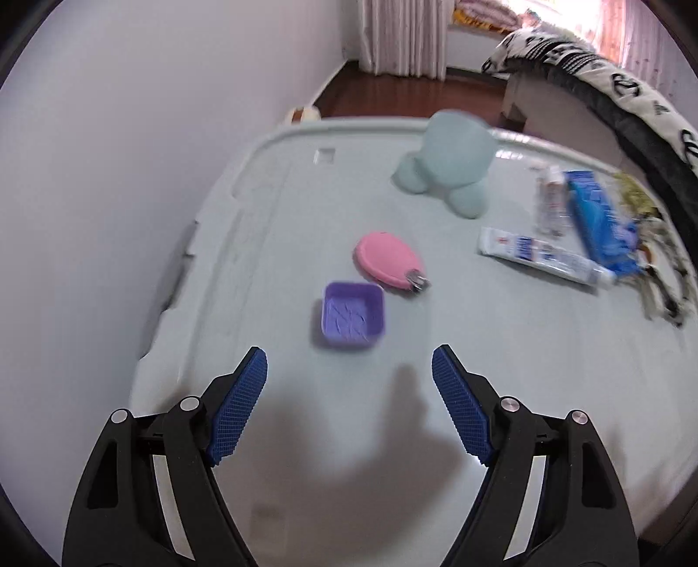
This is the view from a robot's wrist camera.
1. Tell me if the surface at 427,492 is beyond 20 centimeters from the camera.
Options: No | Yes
No
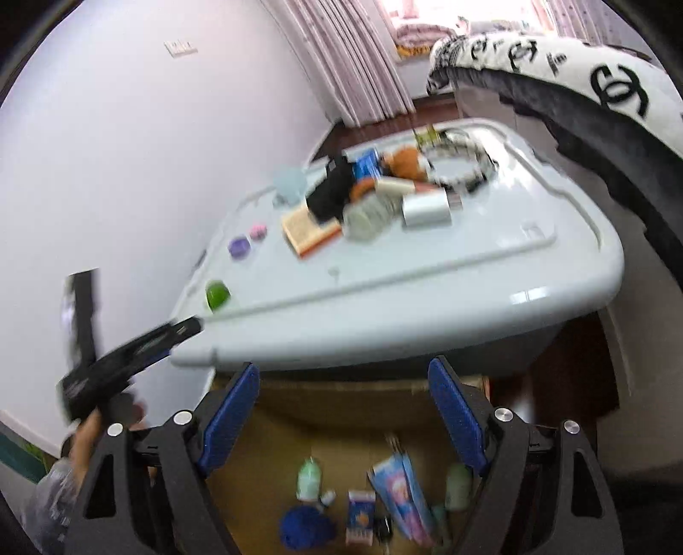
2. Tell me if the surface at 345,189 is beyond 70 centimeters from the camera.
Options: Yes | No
No
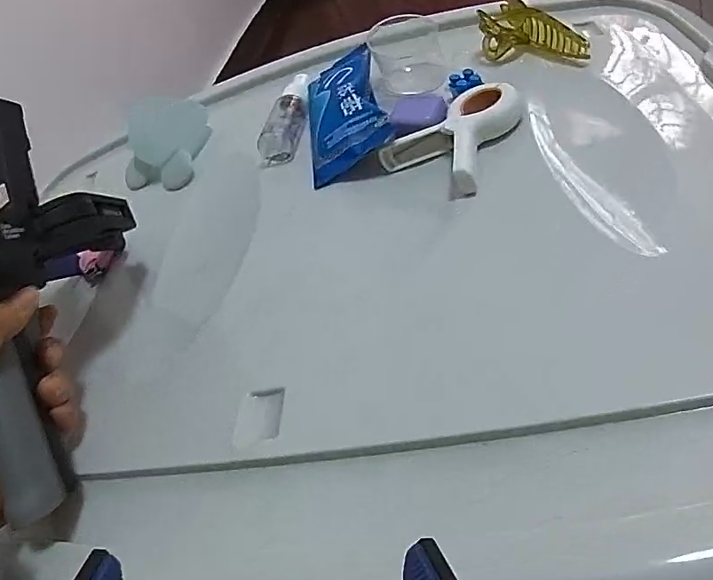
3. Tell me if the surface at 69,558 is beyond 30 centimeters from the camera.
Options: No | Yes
No
